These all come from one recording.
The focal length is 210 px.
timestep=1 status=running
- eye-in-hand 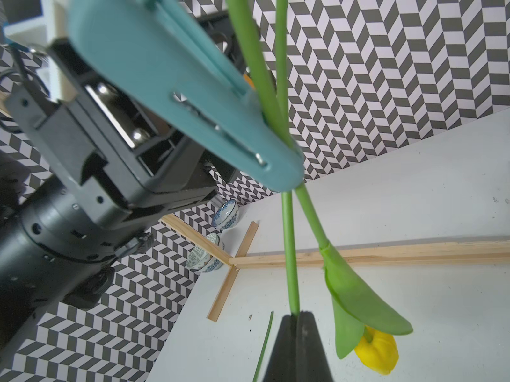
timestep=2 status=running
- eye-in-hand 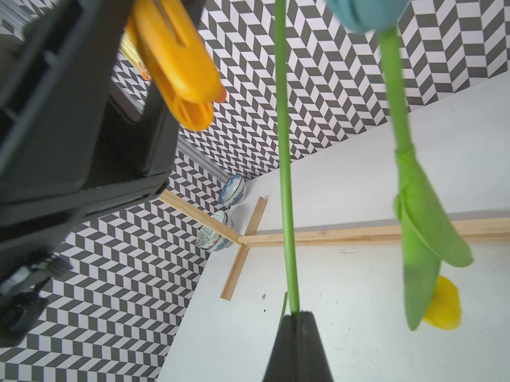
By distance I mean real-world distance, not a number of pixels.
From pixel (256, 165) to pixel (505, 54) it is 60 cm.
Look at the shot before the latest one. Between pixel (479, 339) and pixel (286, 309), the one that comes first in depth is pixel (479, 339).
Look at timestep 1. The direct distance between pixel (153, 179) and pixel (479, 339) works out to 34 cm.
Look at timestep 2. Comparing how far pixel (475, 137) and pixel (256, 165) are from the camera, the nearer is pixel (475, 137).
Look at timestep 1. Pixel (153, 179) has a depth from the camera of 10 cm.
